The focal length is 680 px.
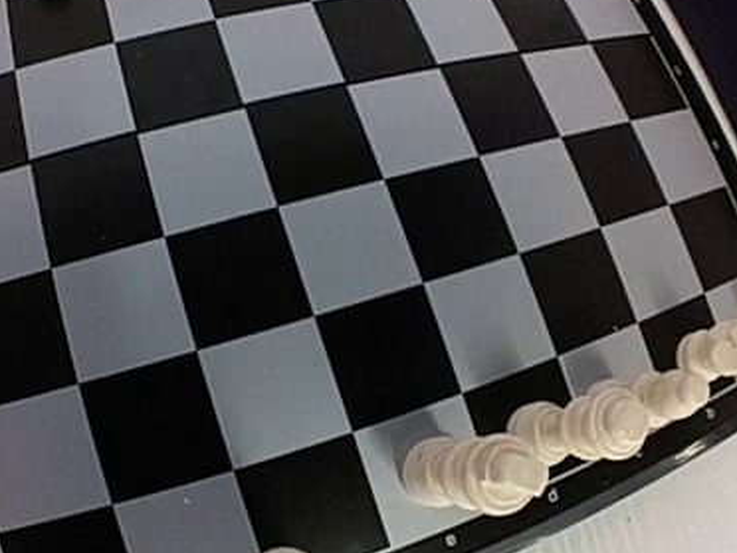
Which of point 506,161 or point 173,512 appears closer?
point 173,512

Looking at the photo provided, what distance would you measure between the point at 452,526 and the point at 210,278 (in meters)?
0.09

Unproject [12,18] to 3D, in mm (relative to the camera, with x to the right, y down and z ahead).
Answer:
(-110, -81, 179)

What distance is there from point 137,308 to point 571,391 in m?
0.12

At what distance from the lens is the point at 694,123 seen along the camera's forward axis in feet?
0.74

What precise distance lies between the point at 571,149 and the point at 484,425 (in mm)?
92

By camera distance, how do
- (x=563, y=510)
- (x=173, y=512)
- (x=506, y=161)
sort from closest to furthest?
(x=173, y=512) < (x=563, y=510) < (x=506, y=161)

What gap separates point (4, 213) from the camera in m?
0.16

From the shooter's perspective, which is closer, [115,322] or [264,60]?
[115,322]

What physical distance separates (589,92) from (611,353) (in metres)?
0.09

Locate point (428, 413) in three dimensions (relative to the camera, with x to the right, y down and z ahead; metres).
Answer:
(0.016, 0.036, 0.175)

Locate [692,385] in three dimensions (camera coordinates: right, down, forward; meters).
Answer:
(0.078, 0.026, 0.149)

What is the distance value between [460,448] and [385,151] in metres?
0.09

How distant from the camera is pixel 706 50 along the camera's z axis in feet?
0.83

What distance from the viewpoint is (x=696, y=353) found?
190 mm

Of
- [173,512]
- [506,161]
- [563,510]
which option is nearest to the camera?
[173,512]

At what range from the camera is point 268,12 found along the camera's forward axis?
19.8 cm

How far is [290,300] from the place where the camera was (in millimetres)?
175

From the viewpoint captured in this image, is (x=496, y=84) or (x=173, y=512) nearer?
(x=173, y=512)

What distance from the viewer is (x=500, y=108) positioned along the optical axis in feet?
0.68

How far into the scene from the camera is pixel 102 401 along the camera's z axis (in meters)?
0.16

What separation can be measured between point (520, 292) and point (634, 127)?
0.259 feet

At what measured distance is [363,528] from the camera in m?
0.16
